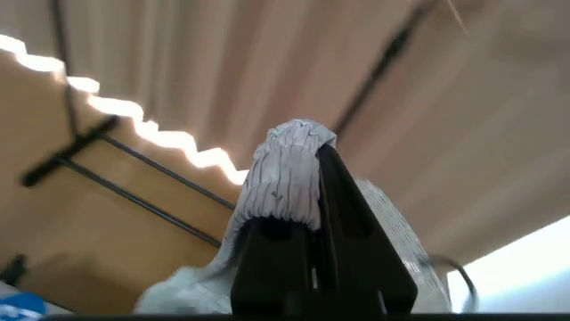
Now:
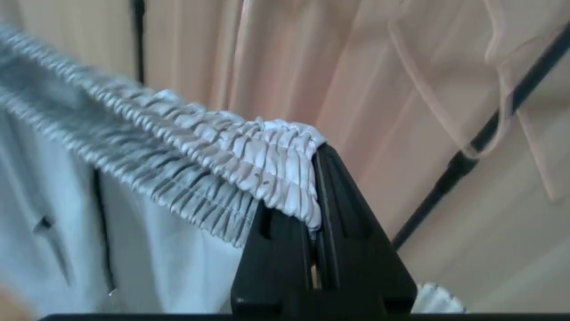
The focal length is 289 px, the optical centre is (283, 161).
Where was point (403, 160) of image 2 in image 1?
[349, 70]
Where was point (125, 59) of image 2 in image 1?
out of view
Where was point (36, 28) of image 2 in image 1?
out of view
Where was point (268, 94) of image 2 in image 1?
out of view
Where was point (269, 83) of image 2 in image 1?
out of view
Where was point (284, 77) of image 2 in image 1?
out of view
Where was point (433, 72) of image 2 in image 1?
out of view
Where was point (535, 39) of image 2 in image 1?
out of view
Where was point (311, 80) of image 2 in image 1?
out of view
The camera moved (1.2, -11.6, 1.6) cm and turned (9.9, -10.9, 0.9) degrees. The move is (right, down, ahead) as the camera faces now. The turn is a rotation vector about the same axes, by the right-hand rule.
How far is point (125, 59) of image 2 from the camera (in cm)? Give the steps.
In image 1: out of view, so can't triangulate
Depth by eye ≈ 90.6 cm
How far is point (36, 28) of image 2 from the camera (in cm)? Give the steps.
In image 1: out of view, so can't triangulate
Depth by eye ≈ 97.0 cm
